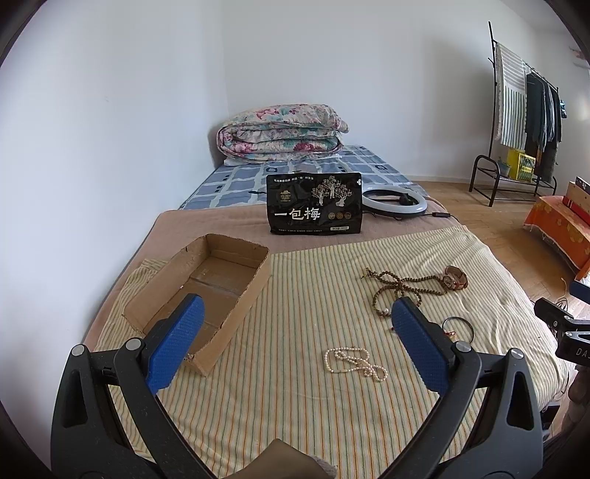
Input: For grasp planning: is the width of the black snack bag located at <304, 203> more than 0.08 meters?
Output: Yes.
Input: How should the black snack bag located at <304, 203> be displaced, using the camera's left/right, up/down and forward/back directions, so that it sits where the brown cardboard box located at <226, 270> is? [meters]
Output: Left 0.17 meters, then down 0.15 meters, then back 0.10 meters.
